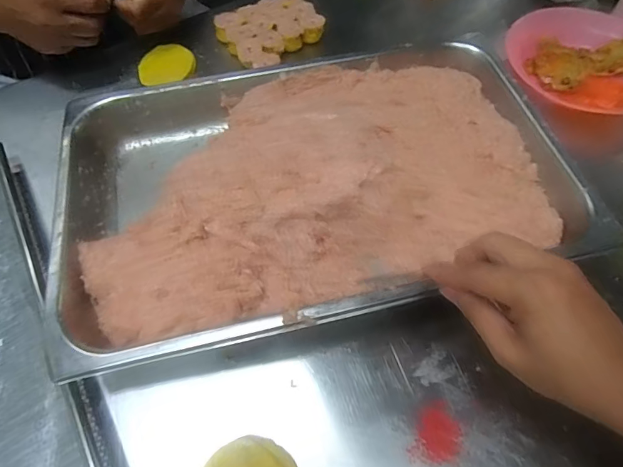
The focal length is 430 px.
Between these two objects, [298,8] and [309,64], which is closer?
[309,64]

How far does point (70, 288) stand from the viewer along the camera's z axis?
0.395 m

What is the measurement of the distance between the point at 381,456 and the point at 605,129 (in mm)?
498

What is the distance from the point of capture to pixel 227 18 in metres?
0.620

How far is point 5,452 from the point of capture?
370mm

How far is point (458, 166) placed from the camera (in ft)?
1.523

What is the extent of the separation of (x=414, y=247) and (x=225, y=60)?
402 mm

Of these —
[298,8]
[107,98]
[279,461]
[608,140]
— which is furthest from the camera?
[298,8]

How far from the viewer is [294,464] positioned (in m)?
0.369

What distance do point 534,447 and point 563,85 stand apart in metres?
0.449

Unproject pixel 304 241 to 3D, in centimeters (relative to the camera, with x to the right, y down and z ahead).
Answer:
(-0.7, 0.6, 42.8)

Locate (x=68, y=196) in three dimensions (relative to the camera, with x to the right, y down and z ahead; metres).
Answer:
(-0.243, -0.038, 0.425)

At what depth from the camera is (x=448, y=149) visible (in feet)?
1.563

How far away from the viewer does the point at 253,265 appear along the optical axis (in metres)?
0.414

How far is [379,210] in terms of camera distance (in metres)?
0.433

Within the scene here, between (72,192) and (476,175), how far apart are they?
0.423 m

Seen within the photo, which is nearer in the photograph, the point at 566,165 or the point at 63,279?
the point at 63,279

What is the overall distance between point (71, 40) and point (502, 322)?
561 mm

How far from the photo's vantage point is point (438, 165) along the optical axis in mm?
465

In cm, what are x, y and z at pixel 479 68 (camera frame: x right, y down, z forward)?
(21.1, -20.8, 51.9)

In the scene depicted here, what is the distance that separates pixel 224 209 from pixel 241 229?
0.082 ft

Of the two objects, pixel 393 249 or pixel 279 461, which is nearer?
pixel 279 461

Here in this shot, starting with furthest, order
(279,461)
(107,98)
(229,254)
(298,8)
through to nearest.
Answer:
(298,8), (107,98), (229,254), (279,461)
